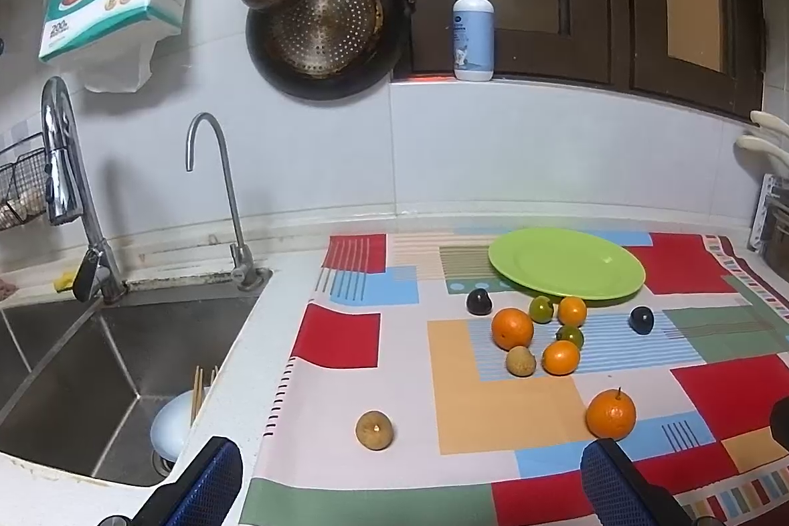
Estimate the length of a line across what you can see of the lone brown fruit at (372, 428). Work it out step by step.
Actual size: about 3.1 cm
Edge pixels: (360, 416), (390, 446)
Size in pixels = sqrt((390 - 360)^2 + (446 - 416)^2) = 42 px
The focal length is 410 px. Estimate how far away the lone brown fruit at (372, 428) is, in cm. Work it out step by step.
Distance from the camera = focal length * actual size / size in pixels = 410 * 3.1 / 42 = 30.3 cm
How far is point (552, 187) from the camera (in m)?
0.597
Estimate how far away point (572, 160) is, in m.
0.571
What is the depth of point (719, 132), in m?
0.522
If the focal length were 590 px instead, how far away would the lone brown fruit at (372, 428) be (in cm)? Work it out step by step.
Distance from the camera = focal length * actual size / size in pixels = 590 * 3.1 / 42 = 43.5 cm
